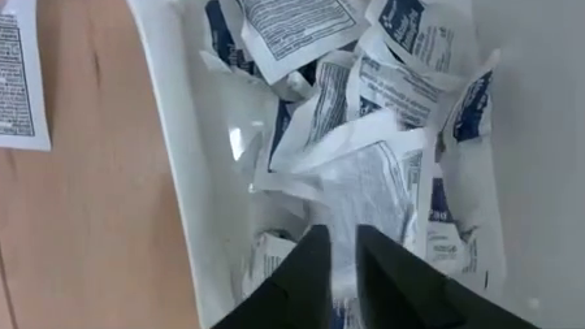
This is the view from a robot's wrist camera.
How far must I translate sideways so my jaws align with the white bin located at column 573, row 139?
right 7.8 centimeters
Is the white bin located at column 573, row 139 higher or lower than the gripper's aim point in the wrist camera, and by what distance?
up 1.8 centimeters
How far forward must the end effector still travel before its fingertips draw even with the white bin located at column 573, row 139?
around 4.2 centimeters
